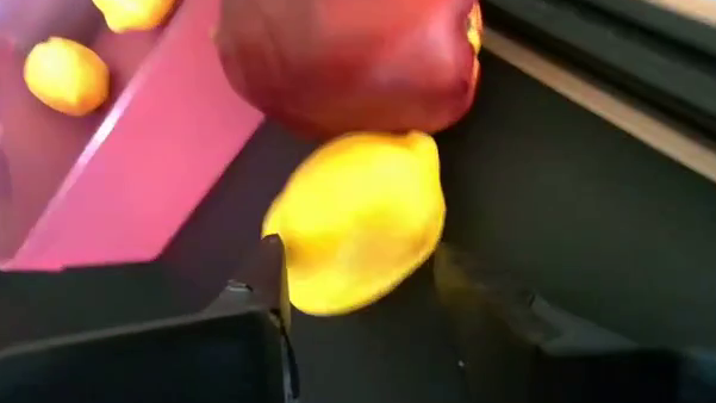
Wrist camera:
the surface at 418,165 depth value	10.9 cm
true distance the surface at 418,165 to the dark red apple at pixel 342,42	3.8 cm
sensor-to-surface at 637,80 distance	10.4 cm
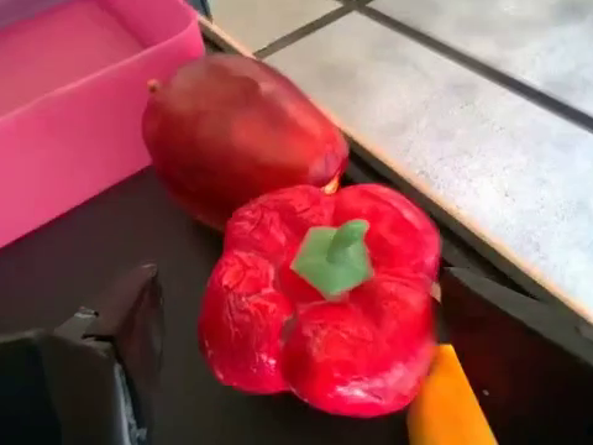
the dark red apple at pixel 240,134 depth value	15.8 cm
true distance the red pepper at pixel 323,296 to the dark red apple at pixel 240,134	8.2 cm
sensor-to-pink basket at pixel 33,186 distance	19.5 cm
